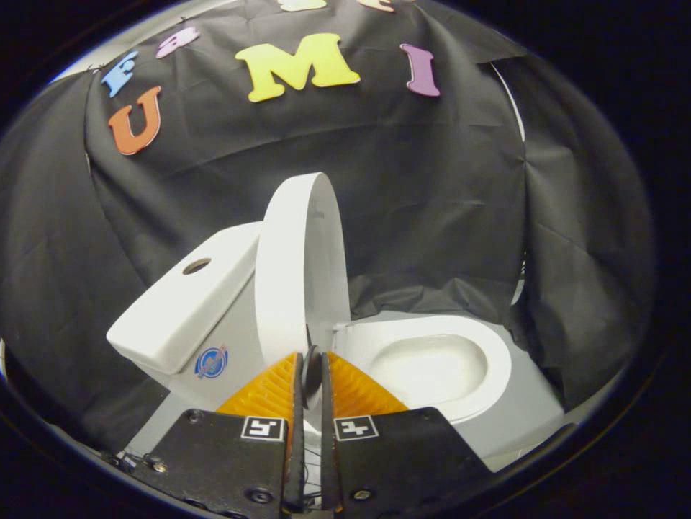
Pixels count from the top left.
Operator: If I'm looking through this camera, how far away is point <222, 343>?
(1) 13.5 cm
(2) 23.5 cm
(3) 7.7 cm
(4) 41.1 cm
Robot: (2) 23.5 cm
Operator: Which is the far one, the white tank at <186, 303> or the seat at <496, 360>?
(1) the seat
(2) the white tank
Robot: (1) the seat
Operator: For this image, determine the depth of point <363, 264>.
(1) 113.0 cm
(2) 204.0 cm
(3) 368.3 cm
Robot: (1) 113.0 cm
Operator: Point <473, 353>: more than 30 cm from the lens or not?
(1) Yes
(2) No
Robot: (1) Yes
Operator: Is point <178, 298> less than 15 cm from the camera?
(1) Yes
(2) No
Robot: (2) No
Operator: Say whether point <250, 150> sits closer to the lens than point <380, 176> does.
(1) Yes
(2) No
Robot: (1) Yes
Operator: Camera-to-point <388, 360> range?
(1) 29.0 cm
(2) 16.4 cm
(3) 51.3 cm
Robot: (3) 51.3 cm
